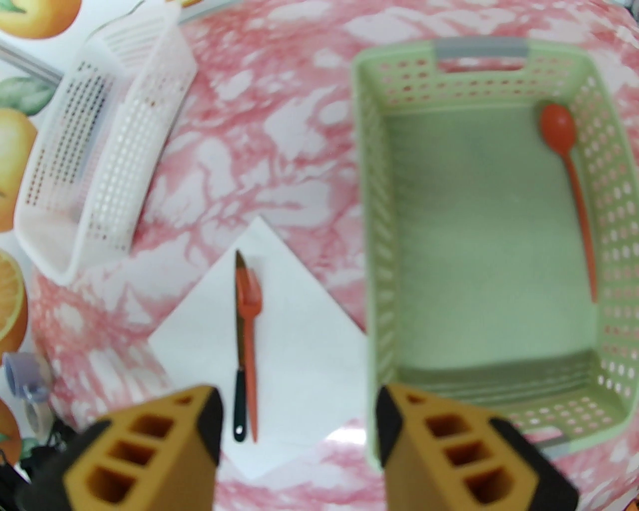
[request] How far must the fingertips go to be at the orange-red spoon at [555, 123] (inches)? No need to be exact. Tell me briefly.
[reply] Something like 11 inches.
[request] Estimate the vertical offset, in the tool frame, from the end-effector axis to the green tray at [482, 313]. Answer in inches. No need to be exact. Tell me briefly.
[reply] Go 3 inches down.
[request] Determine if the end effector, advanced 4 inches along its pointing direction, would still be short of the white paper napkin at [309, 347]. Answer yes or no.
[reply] Yes
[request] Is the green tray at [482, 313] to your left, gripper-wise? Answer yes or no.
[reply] No
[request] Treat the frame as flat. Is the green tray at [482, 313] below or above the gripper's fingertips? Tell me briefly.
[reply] The green tray at [482, 313] appears above the gripper's fingertips in the frame.
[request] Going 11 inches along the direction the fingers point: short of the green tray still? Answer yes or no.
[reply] No
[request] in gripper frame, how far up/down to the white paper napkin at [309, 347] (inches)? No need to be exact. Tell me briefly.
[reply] Move the gripper 5 inches down.
